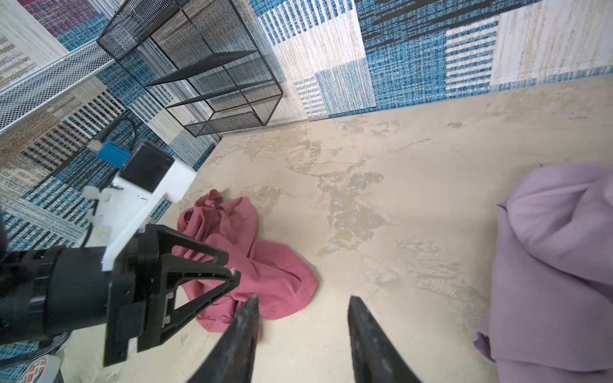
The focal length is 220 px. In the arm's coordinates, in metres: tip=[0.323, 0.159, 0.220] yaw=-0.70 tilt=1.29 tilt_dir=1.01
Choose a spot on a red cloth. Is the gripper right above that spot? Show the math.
Red cloth: at (277, 278)
Going straight down, the gripper lands at: (385, 375)
Error right in the image ≈ -0.120 m
Error up in the image ≈ 0.108 m
Image right, in the arm's axes = (cos(yaw), sin(yaw)) = (cos(-0.70), sin(-0.70)) = (0.765, -0.644)
Image up, in the arm's axes = (-sin(yaw), cos(yaw)) = (0.644, 0.765)
Move = error right × image right + error up × image up = -0.120 × (0.765, -0.644) + 0.108 × (0.644, 0.765) = (-0.022, 0.160) m
New position = tip + move = (0.323, 0.159) + (-0.022, 0.160) = (0.301, 0.319) m
Length of the move = √((-0.022)² + 0.160²) = 0.162 m
Lined up (within 0.02 m)? 0.162 ≥ 0.02, so no
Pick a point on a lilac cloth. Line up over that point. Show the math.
Lilac cloth: at (546, 334)
Going straight down, the gripper lands at: (385, 375)
Error right in the image ≈ 0.127 m
Error up in the image ≈ 0.008 m
Image right, in the arm's axes = (cos(yaw), sin(yaw)) = (cos(-0.70), sin(-0.70)) = (0.765, -0.644)
Image up, in the arm's axes = (-sin(yaw), cos(yaw)) = (0.644, 0.765)
Move = error right × image right + error up × image up = 0.127 × (0.765, -0.644) + 0.008 × (0.644, 0.765) = (0.102, -0.076) m
New position = tip + move = (0.323, 0.159) + (0.102, -0.076) = (0.425, 0.083) m
Length of the move = √(0.102² + (-0.076)²) = 0.127 m
Already lined up (within 0.02 m)? 0.127 ≥ 0.02, so no
